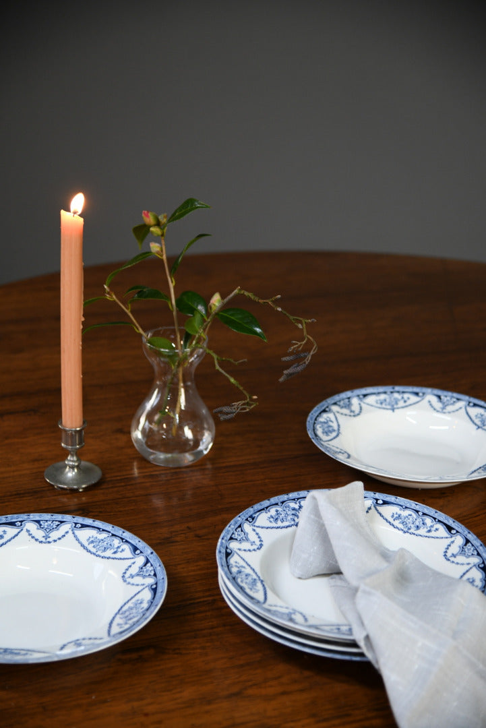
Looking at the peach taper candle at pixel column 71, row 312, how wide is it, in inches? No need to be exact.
1 in
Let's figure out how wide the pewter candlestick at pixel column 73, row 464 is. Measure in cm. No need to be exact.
7 cm
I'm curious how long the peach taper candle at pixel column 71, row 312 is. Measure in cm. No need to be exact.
25 cm
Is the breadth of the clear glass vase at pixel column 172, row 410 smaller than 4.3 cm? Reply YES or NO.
NO
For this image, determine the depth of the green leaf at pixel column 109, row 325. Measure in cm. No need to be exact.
153 cm
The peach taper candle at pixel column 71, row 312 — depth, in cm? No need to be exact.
139 cm
